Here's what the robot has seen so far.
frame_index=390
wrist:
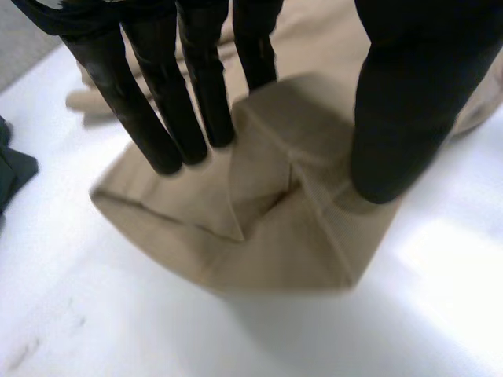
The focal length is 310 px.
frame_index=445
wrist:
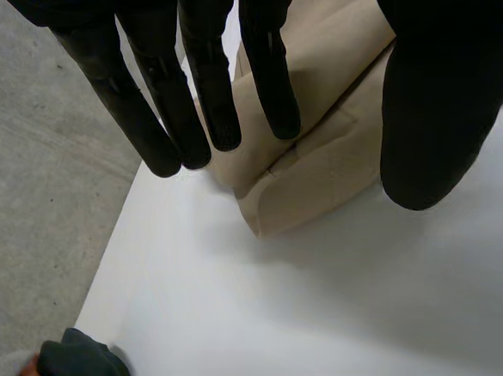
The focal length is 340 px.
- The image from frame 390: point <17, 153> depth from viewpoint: 14.5 inches
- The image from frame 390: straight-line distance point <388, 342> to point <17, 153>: 16.9 inches
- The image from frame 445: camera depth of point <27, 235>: 16.7 inches
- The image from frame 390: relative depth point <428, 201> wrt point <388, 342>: 1.2 inches
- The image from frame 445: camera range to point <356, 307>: 5.4 inches
